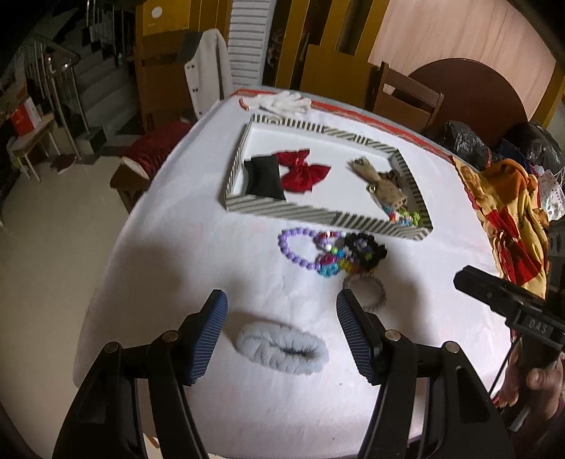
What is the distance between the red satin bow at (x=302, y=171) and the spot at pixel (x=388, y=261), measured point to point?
approx. 19.2 cm
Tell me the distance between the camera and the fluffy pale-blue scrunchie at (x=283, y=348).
approx. 18.1 cm
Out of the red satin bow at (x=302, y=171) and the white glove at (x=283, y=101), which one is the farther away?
the white glove
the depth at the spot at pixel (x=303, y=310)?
approx. 23.8 cm
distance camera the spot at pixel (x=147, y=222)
approx. 26.0 cm
